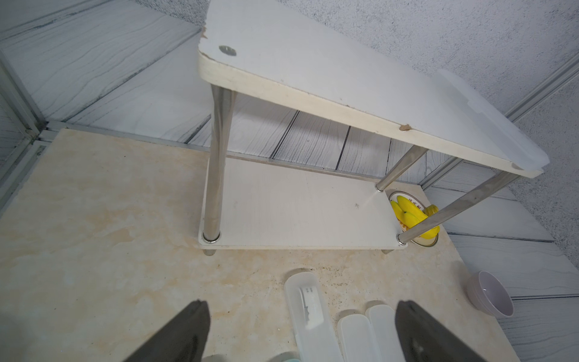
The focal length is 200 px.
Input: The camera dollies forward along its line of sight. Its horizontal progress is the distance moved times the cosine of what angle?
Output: 46 deg
